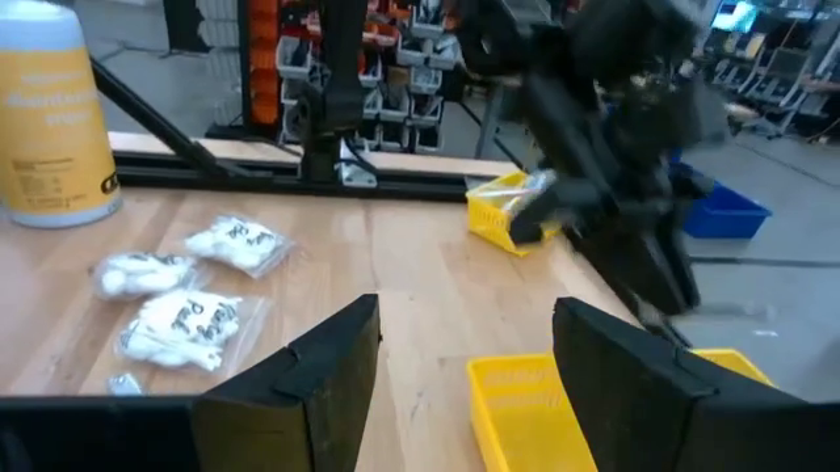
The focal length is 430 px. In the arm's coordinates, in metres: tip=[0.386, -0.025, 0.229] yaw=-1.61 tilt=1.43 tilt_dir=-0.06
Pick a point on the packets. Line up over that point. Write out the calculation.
Packets: at (185, 321)
Where the gripper would land: below the image
Offset right in the image ≈ -0.189 m
Offset up in the image ≈ 0.194 m
Image right, in the arm's axes = (cos(yaw), sin(yaw)) = (cos(-1.61), sin(-1.61)) = (-0.039, -0.999)
Image up, in the arm's axes = (-sin(yaw), cos(yaw)) = (0.999, -0.039)
Move = offset right × image right + offset up × image up = -0.189 × (-0.039, -0.999) + 0.194 × (0.999, -0.039) = (0.201, 0.181) m
Goal = tip + move = (0.386, -0.025) + (0.201, 0.181) = (0.587, 0.156) m
Distance to move = √(0.201² + 0.181²) = 0.270 m
Already lined up (within 0.02 m)? 0.270 ≥ 0.02, so no
